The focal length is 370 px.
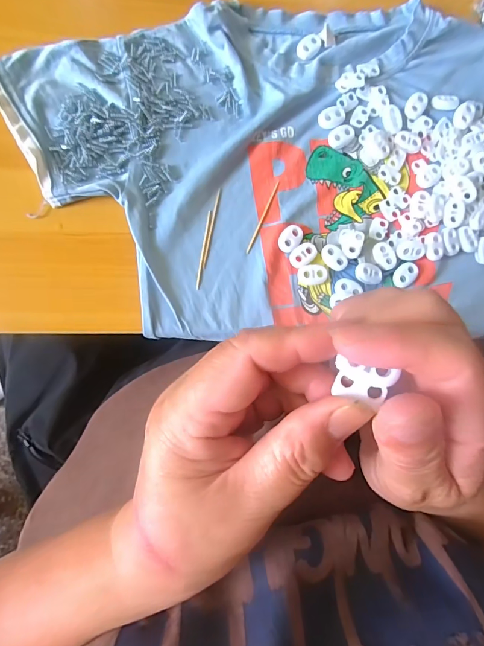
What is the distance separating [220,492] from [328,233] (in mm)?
216

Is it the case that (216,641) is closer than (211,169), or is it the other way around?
(216,641)

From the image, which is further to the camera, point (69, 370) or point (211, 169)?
point (69, 370)

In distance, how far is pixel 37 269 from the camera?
10.22 inches

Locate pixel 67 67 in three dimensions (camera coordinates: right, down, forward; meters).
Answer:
(-0.129, -0.189, 0.274)

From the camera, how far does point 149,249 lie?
0.866 ft

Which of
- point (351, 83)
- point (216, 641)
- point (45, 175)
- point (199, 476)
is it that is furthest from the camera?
point (351, 83)

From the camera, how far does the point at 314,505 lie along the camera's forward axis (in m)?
0.175

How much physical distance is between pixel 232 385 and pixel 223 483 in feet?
0.120

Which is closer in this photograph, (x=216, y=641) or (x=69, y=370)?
(x=216, y=641)

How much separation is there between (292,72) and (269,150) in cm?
7.0

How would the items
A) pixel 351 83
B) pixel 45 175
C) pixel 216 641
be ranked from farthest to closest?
pixel 351 83 > pixel 45 175 > pixel 216 641

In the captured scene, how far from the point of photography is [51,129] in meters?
0.268

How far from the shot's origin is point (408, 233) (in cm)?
28.8

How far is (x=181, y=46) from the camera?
28.7 centimetres

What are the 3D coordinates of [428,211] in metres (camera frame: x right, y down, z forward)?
(0.146, -0.087, 0.284)

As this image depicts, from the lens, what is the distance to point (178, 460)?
12.7 cm

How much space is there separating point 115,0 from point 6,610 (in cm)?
45.3

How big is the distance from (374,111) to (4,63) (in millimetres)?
281

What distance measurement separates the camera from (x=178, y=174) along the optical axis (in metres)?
0.276

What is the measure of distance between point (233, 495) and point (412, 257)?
0.233 metres

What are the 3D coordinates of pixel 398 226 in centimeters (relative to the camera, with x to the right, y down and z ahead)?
(12.4, -7.7, 29.0)

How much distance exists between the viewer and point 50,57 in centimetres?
27.2
